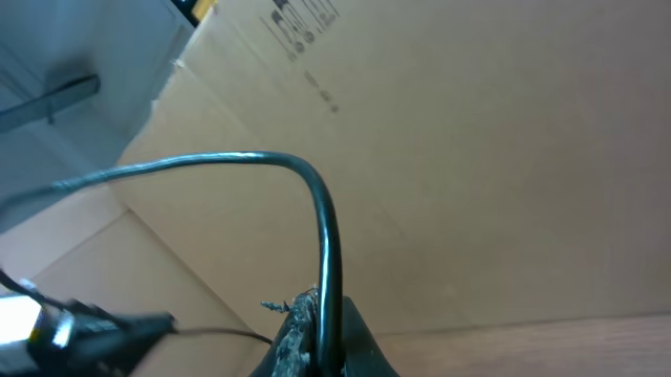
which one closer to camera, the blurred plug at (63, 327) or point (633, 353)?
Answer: Pretty sure it's the blurred plug at (63, 327).
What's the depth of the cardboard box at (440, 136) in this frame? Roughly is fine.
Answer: Depth: 473 millimetres.
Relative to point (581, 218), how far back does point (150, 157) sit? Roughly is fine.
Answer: 429 millimetres, approximately.
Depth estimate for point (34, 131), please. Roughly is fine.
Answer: It's roughly 3578 millimetres from the lens.
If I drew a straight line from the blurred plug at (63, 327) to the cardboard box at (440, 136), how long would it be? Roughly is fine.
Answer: That's roughly 475 millimetres.
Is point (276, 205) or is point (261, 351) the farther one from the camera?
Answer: Point (261, 351), by depth.
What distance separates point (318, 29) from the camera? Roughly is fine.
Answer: Roughly 473 millimetres from the viewpoint.
